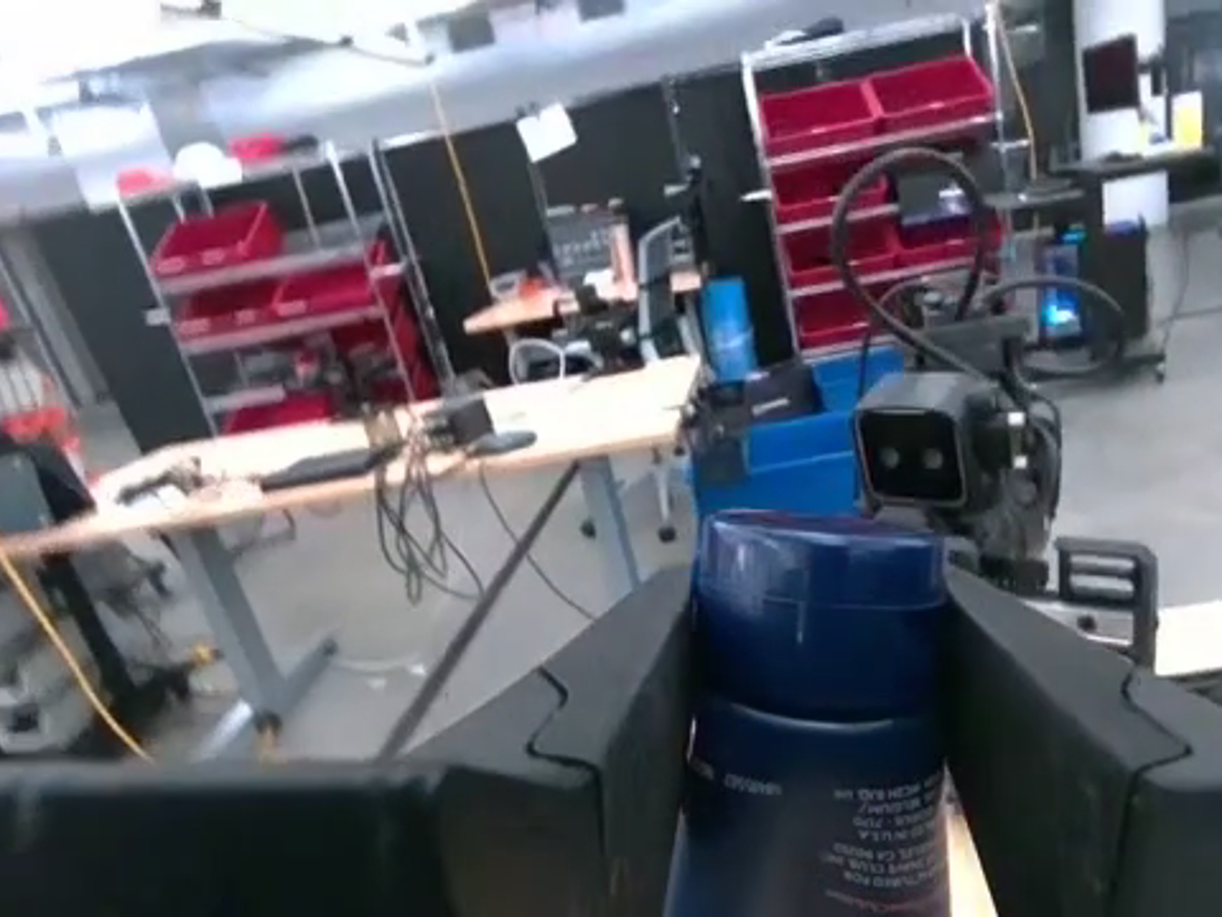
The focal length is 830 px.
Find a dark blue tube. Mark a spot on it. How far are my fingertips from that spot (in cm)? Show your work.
Where the fingertips would meet: pixel (813, 609), depth ≈ 11.0 cm
Dark blue tube: pixel (813, 829), depth ≈ 8.7 cm
Ahead = object depth − fingertip depth = 8.7 − 11.0 = -2.3 cm
Right of the fingertips ≈ -0.2 cm
Down from the fingertips ≈ 1.9 cm
Straight-line distance = √(ahead² + right² + down²) = √((-2.3)² + (-0.2)² + 1.9²) = 3.0 cm
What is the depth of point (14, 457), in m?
1.911
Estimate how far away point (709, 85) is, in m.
4.270
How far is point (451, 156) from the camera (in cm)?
448.0
